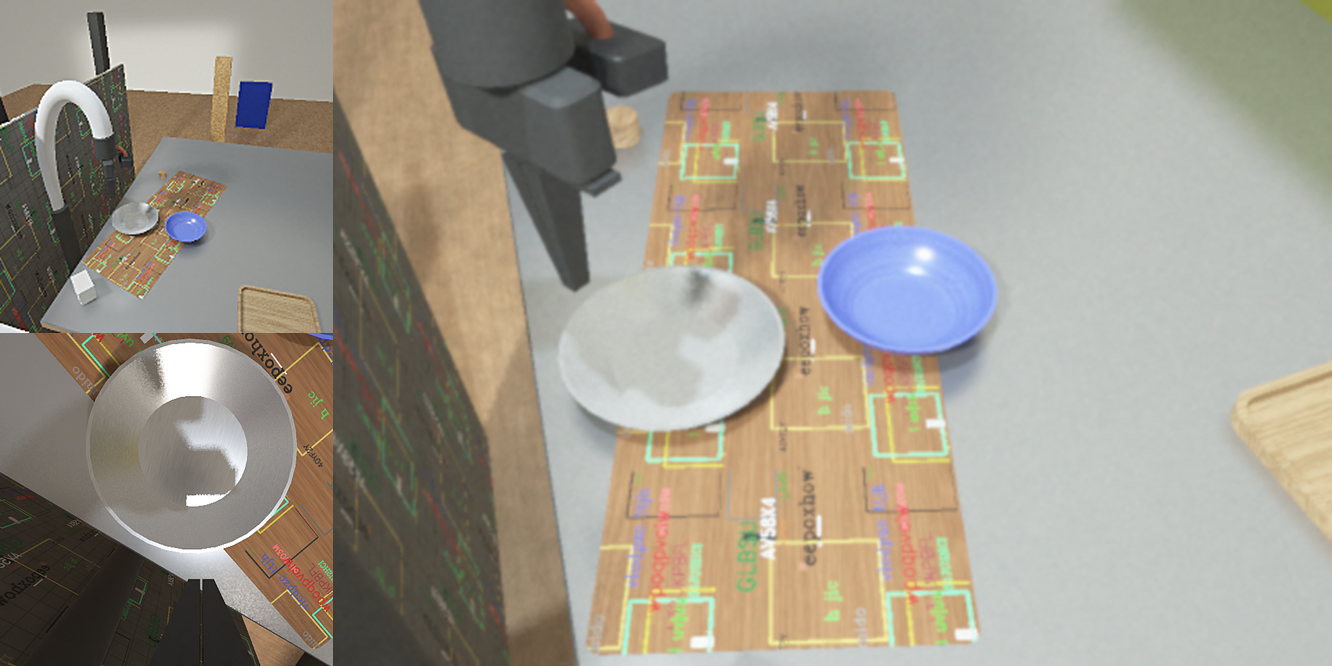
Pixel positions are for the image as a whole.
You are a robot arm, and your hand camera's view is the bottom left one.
How far forward of the tool tip is the plate @ <191, 445>, along the tool axis?
Answer: About 12.8cm
How much should the claw move across and up or down to aim at the plate @ <191, 445>?
Answer: Left 0.8cm, up 7.3cm
